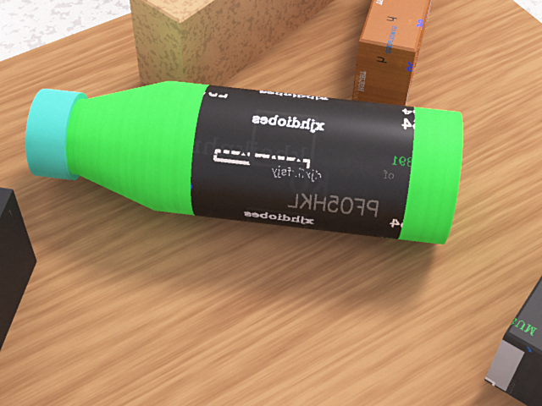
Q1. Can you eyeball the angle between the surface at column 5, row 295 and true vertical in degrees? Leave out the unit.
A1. 0

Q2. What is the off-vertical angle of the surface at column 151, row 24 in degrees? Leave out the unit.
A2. 0

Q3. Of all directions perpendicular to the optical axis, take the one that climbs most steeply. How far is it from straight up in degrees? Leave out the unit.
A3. 51

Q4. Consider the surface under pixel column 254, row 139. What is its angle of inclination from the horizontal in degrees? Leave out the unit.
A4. 28

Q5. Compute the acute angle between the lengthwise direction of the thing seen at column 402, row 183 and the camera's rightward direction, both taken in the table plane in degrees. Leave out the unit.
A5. 8

